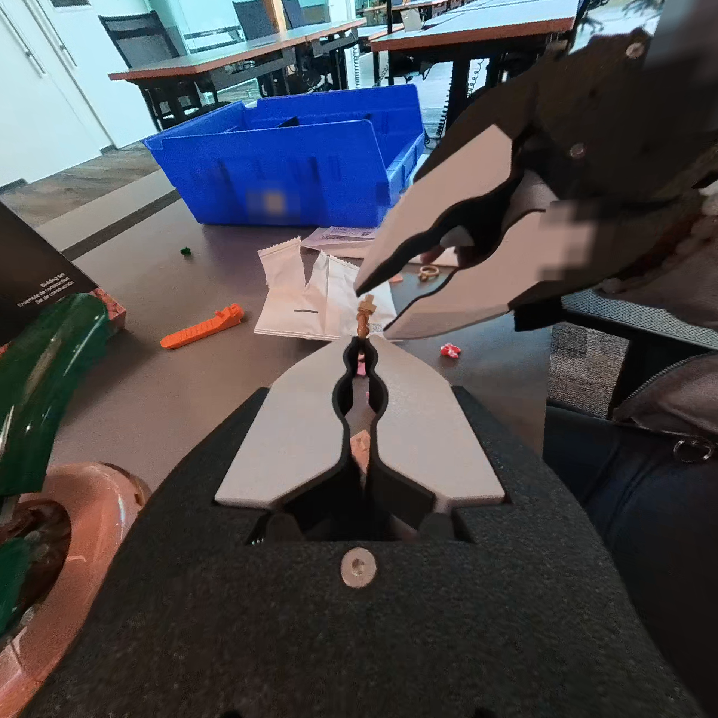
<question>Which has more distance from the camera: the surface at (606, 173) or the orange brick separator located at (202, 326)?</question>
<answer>That's the orange brick separator located at (202, 326).</answer>
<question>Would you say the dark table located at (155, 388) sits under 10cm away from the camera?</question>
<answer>No.</answer>
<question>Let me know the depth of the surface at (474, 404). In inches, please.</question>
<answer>Estimated at 3.5in.</answer>
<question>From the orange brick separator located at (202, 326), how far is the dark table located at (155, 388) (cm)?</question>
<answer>That's roughly 6.5cm.</answer>
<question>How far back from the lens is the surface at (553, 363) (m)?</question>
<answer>The surface at (553, 363) sits about 1.043m away.</answer>
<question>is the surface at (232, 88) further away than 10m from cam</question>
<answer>No.</answer>
